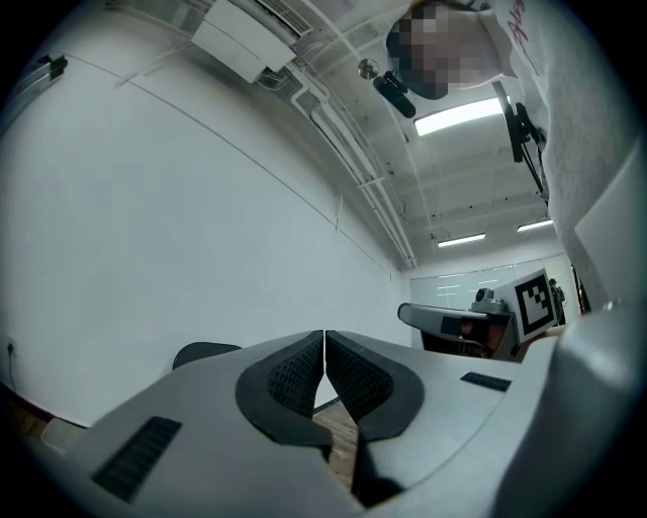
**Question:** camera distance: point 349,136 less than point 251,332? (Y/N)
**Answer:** N

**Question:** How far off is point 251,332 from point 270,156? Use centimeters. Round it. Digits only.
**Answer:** 138

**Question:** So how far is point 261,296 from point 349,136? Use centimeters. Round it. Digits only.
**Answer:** 161

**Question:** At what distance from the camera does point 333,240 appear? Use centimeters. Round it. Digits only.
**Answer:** 170

